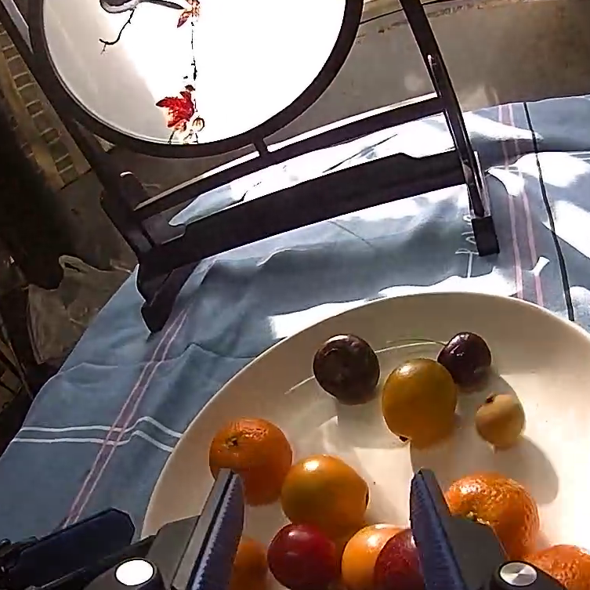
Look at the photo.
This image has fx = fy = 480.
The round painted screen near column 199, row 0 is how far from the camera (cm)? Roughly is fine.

31 cm or so.

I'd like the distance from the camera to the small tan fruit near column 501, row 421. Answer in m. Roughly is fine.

I'd estimate 0.21 m.

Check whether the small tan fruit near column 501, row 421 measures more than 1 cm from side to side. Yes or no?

Yes

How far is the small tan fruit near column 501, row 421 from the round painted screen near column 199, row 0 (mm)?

Straight line: 388 mm.

